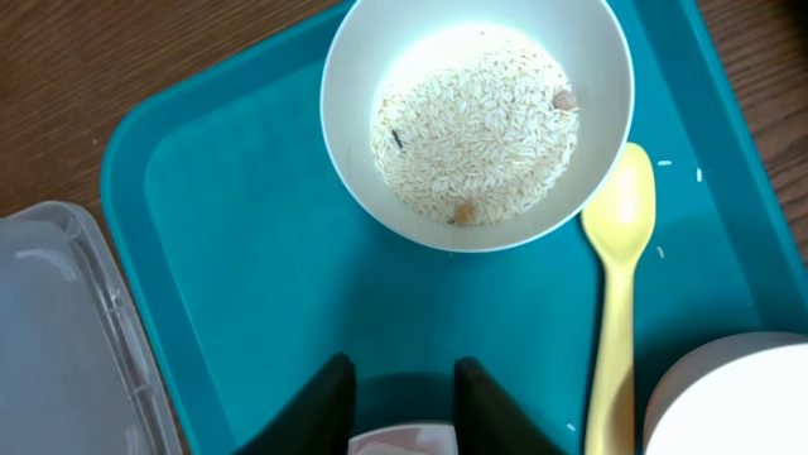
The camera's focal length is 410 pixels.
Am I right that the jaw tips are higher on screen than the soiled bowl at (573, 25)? No.
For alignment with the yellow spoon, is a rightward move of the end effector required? yes
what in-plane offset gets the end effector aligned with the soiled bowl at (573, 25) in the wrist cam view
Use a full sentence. In its own frame, the gripper should go toward the soiled bowl at (573, 25) by 6.9 cm to the right and 7.3 cm up.
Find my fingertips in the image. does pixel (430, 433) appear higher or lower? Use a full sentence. Pixel (430, 433) is lower in the image.
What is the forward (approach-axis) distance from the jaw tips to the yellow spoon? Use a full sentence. Depth-wise, along the approach, the yellow spoon lies in front of the fingers by 9.8 cm.
